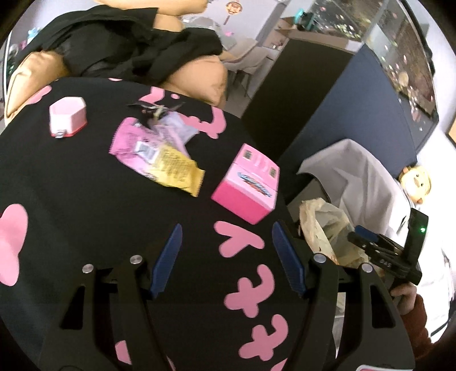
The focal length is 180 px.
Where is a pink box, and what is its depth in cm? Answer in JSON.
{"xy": [247, 189], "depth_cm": 20.8}
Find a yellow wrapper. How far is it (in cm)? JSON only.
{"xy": [171, 169], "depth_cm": 20.2}
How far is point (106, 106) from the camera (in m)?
0.243
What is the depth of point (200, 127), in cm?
34.7
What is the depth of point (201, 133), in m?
0.331
